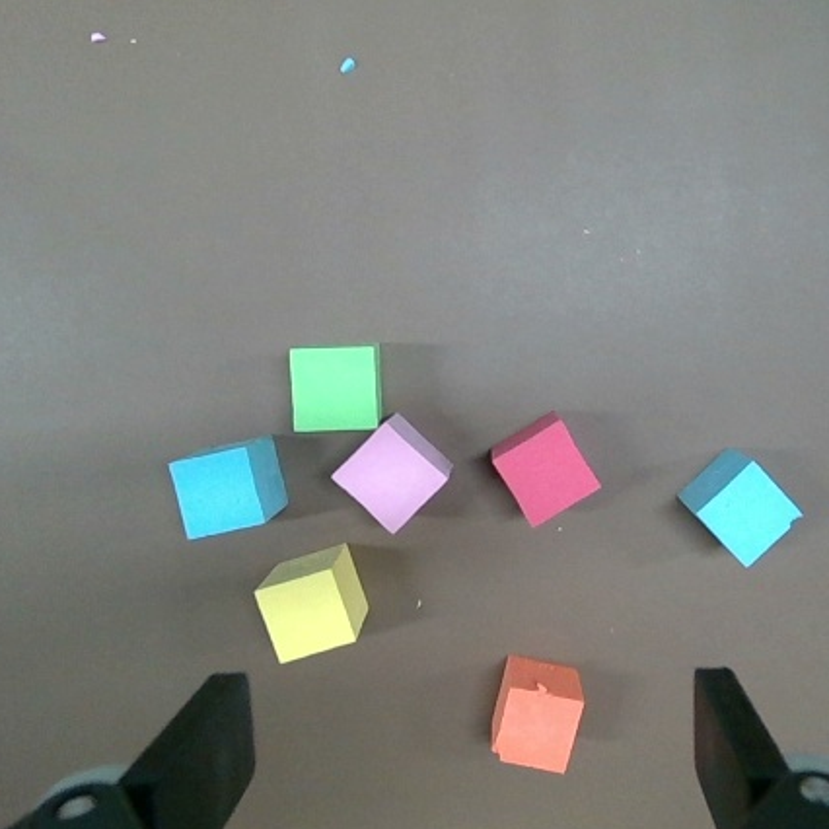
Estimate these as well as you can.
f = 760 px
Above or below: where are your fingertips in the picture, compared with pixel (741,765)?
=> Above
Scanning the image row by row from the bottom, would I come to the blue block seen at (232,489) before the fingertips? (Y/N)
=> N
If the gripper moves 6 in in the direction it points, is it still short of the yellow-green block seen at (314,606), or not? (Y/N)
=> Y
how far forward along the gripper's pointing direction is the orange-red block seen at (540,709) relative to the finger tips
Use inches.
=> 15.3 in
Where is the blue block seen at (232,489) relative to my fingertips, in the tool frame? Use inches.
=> Left by 7.7 in / down by 1.7 in / forward by 14.8 in
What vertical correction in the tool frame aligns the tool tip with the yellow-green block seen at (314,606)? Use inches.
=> Down by 5.2 in
